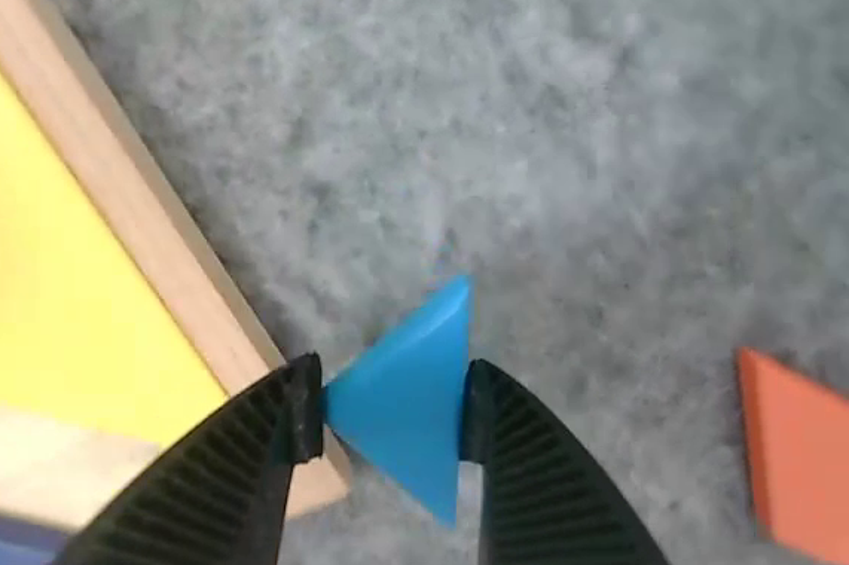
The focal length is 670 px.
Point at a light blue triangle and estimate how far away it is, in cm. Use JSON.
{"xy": [403, 403], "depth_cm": 11.8}
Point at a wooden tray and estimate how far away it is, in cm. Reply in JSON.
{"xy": [122, 170], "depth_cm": 11.3}
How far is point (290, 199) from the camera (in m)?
0.124
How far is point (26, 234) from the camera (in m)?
0.118
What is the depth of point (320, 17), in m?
0.113
